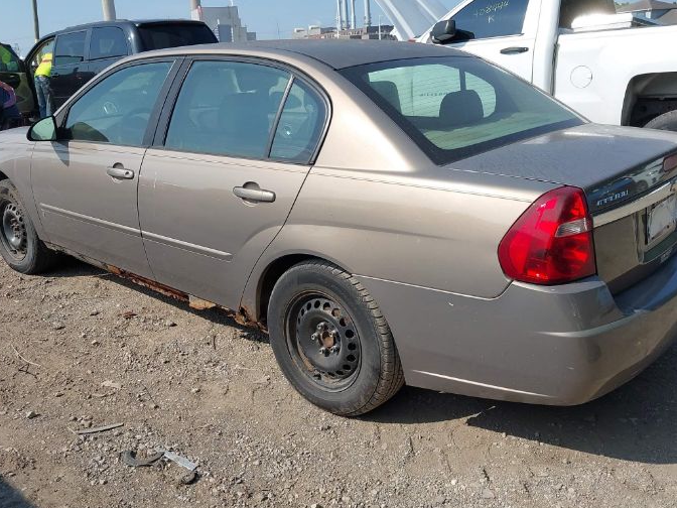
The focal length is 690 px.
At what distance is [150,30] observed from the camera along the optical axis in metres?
8.84

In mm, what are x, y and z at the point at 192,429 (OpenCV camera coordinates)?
(-643, 775, 3065)

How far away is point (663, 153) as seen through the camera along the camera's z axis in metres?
2.78

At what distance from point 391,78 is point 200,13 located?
22659 mm

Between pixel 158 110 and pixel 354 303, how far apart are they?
169 centimetres

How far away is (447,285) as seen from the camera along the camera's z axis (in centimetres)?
253

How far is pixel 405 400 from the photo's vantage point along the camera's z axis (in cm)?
322

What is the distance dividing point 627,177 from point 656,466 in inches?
44.0

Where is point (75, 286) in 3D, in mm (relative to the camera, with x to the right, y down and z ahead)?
(-1837, 228, 4811)

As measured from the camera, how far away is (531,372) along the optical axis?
2.47m

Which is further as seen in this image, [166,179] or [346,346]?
[166,179]

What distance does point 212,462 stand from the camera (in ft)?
9.29

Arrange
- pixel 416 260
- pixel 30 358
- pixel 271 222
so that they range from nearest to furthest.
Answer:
pixel 416 260
pixel 271 222
pixel 30 358

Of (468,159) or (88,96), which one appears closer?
(468,159)

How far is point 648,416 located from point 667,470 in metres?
0.37

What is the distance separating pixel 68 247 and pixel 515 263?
3.12 m

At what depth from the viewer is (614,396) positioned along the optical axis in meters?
3.16

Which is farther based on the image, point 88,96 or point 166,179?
point 88,96

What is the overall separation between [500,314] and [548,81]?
465 centimetres

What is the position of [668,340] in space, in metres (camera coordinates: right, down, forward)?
(1.31, 0.34, 2.78)

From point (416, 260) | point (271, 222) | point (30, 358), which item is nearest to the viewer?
point (416, 260)

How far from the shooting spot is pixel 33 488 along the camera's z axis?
2.70 m

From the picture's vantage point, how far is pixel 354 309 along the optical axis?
283 cm
